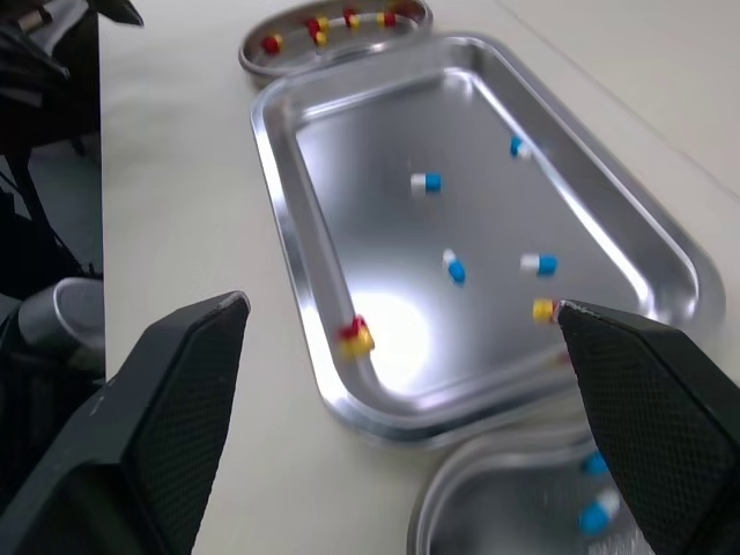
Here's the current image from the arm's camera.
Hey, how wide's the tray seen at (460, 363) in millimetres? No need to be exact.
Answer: ~211 mm
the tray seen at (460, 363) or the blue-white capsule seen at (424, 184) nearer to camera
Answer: The tray
